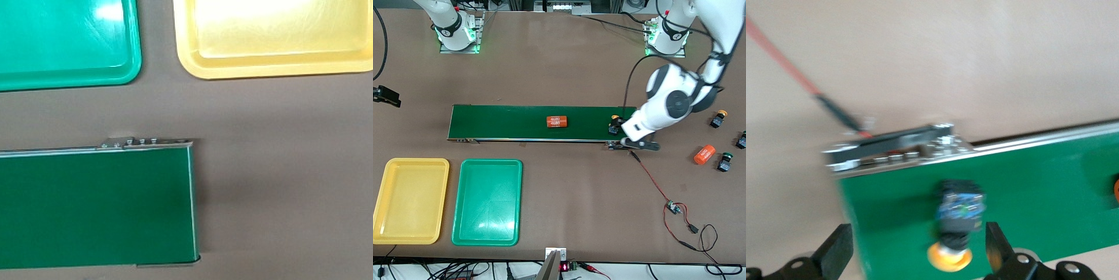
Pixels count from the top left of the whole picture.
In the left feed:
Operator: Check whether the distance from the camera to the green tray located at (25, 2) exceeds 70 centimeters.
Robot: No
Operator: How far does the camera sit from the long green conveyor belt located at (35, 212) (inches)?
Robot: 19.9 inches
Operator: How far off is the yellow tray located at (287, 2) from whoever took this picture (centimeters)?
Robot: 49.2 centimeters
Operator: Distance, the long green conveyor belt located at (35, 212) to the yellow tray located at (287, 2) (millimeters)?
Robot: 406 millimeters
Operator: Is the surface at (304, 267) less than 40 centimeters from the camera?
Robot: No
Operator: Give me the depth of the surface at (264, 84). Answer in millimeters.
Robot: 515 millimeters
